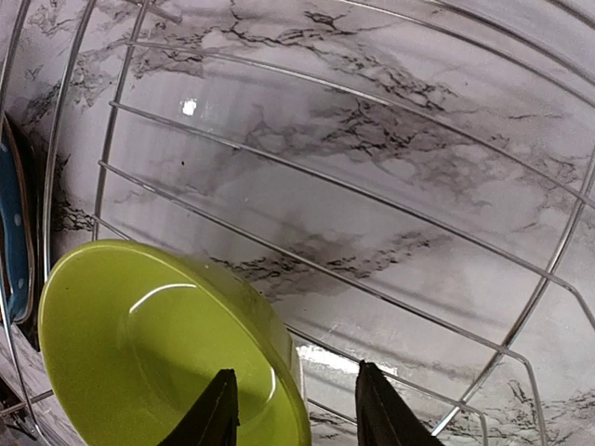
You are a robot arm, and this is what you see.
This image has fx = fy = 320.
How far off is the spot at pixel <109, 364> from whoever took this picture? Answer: approx. 0.117 metres
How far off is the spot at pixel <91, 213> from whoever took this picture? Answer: approx. 0.181 metres
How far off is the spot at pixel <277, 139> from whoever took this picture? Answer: approx. 0.134 metres
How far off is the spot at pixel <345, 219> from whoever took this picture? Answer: approx. 0.132 metres
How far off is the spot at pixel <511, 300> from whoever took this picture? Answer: approx. 0.114 metres
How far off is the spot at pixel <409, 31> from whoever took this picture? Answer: approx. 0.108 metres
